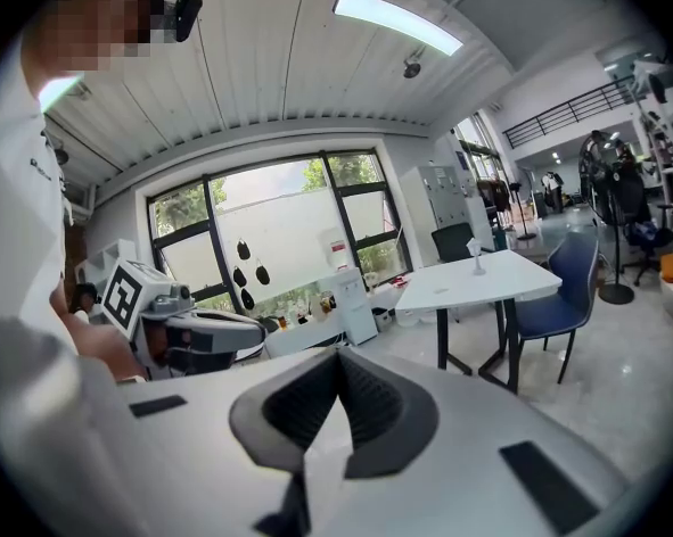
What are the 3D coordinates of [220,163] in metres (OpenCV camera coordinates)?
(-1.493, -1.334, 1.725)

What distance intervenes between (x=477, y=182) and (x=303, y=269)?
173.07 inches

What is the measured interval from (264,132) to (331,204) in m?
1.32

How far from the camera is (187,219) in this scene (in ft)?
5.90

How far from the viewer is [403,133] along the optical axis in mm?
2347

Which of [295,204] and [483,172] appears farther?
[483,172]

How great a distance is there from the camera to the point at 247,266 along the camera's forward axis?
206.9cm

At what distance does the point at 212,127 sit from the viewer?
1.39 metres

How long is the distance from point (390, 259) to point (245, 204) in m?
2.32

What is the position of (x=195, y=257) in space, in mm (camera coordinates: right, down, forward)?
(-1819, -125, 1843)

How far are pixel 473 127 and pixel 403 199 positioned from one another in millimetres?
5096

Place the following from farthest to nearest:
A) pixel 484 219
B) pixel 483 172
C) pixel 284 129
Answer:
pixel 483 172
pixel 484 219
pixel 284 129

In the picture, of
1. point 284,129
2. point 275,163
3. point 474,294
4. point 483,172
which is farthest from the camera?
point 483,172

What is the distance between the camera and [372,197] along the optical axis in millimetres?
2601

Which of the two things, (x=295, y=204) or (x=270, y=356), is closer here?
(x=270, y=356)

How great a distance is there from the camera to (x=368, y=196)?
2.58 meters

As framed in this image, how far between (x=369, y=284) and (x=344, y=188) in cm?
147.1

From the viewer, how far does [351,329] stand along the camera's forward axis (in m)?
1.81

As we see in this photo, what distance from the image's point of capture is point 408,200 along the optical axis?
2.32 meters

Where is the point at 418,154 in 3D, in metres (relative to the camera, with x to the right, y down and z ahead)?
(1.454, -2.022, 2.502)

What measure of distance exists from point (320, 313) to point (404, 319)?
98.8 cm

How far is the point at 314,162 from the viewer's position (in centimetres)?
230.3

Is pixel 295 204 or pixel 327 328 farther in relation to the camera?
pixel 295 204
